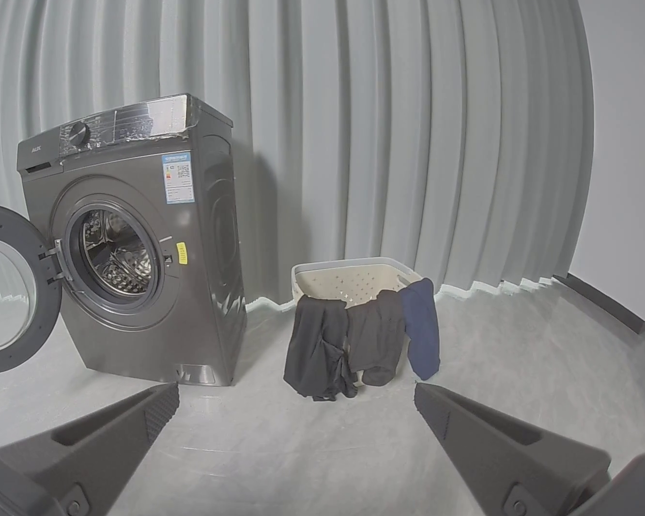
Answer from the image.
Question: From the camera's point of view, which is nearer: the basket seen at <354, 281> or point <277, 298>?
Answer: The basket seen at <354, 281>

Question: Depth check: which is nearer the camera, point <400, 244> or point <259, 364>?
Answer: Point <259, 364>

Question: How far would I have to move to get from point <277, 298> to point <259, 364> in a straight line?
Answer: 40.7 centimeters

Question: Depth estimate for point <428, 158>, please.
Answer: 113.5 centimeters

Question: Find out if point <127, 237> is farther than 40 centimeters from the camera
Reply YES or NO.
Answer: YES

Question: Point <113, 184> or point <295, 107>, which one's closer?
Answer: Point <113, 184>

